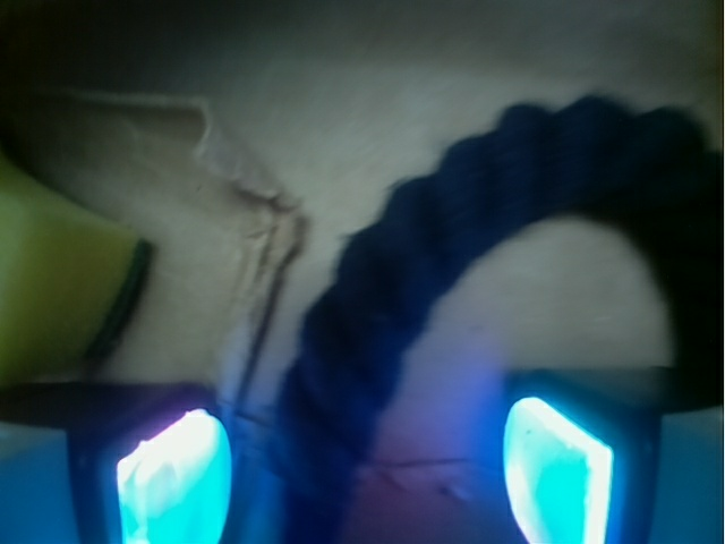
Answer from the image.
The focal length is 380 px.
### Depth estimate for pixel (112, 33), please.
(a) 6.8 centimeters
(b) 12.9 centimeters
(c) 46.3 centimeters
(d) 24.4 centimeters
a

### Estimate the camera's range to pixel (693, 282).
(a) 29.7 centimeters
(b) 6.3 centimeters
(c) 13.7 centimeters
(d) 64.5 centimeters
b

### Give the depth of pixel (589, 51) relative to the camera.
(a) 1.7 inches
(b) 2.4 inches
b

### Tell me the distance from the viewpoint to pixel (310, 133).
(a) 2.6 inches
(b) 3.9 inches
a

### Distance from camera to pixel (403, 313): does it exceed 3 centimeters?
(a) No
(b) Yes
b

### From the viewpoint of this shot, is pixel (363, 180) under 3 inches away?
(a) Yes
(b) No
a

